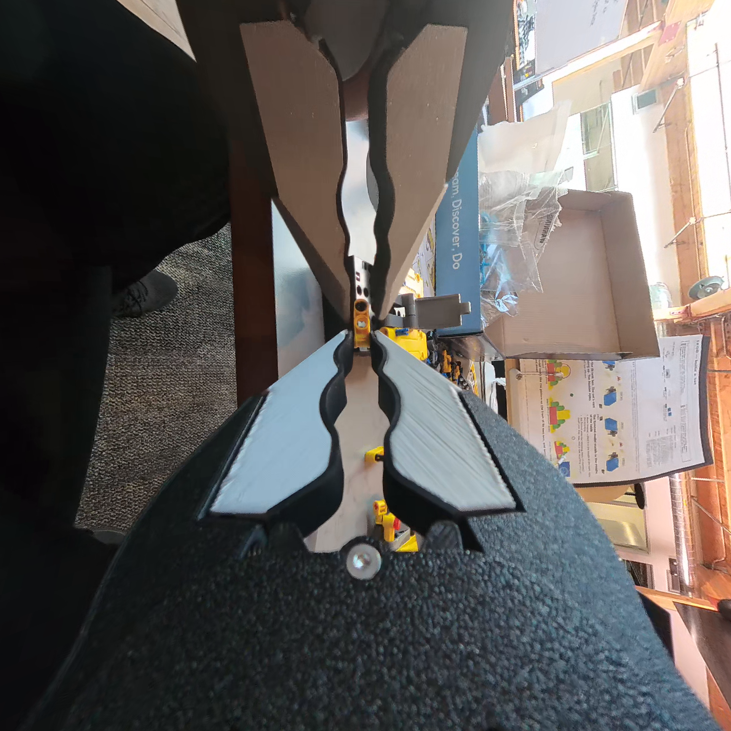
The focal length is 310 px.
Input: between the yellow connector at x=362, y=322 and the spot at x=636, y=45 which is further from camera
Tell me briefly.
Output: The spot at x=636, y=45, I'd say.
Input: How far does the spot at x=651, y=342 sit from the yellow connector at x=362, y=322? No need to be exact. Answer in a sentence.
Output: It comes to 62 cm.
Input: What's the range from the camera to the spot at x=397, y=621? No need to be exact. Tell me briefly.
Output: Somewhere near 4 cm.
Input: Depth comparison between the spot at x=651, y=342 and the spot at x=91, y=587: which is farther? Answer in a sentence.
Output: That's the spot at x=651, y=342.
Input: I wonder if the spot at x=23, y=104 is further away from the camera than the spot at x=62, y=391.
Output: no
